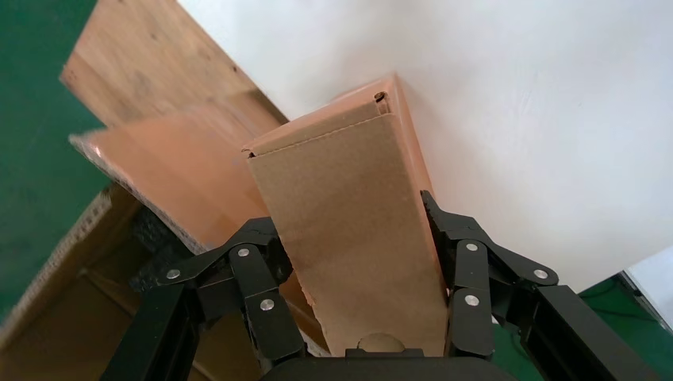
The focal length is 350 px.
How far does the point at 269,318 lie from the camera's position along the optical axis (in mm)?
89

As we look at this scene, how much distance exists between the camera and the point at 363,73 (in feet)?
0.896

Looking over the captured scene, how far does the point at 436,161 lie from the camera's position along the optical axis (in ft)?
0.952

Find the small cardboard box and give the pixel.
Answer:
(357,239)

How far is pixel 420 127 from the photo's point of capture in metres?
0.281

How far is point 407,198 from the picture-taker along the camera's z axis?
112mm
